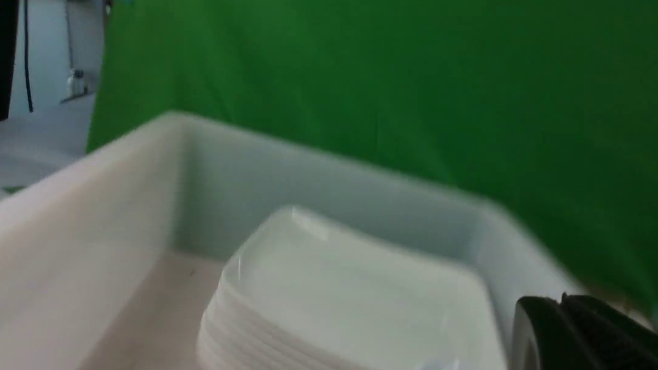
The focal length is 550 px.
(1) between point column 151, row 281 and point column 651, row 258 which is further from camera
Solution: point column 651, row 258
(2) Find the real distance, not the image one, between point column 651, row 258 and point column 512, row 190.
Solution: around 167 millimeters
(3) In terms of distance from the camera, does point column 287, row 156 exceed point column 415, row 261? Reply YES or NO.
Solution: YES
(4) Check: point column 441, row 129 nearer than 500 millimeters to camera? Reply YES or NO.
Solution: NO
